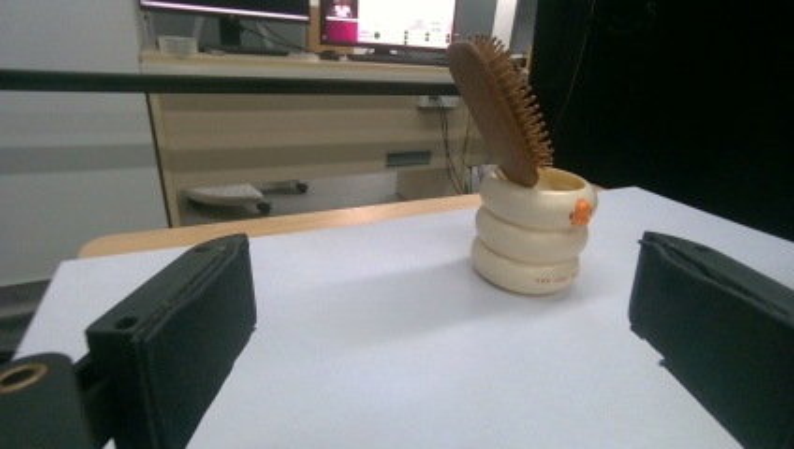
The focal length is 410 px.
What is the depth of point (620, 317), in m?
0.35
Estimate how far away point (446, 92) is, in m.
1.30
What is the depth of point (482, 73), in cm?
28.3
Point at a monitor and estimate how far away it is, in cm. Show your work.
Pixel: (384, 25)
Edge pixels: (321, 27), (454, 27)
Size in the image = 454 - 321 = 133 px
Real size ≈ 60.6 cm
Distance = focal length * real size / size in the image = 410 * 60.6 / 133 = 186.8 cm
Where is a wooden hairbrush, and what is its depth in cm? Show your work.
Pixel: (500, 100)
Edge pixels: (471, 42), (538, 176)
Size in the image = sqrt((538 - 471)^2 + (176 - 42)^2) = 150 px
Real size ≈ 11.5 cm
Distance = focal length * real size / size in the image = 410 * 11.5 / 150 = 31.4 cm
